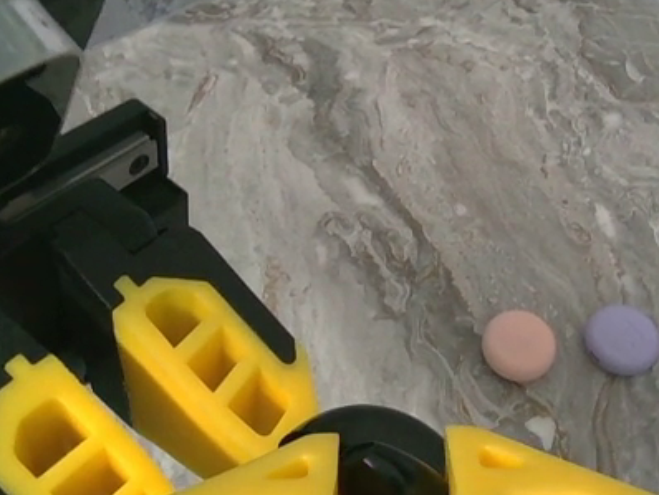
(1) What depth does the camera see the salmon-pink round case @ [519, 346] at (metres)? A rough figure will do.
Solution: ~0.42 m
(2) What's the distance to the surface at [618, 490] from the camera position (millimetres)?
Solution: ~70 mm
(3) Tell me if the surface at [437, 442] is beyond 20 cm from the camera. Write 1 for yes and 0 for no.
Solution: 0
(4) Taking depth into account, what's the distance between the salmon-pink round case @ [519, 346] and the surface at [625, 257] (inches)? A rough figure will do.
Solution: ~5 in
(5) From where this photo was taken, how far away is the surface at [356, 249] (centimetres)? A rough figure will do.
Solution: ~50 cm
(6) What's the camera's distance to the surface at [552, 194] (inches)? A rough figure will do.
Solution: ~20 in
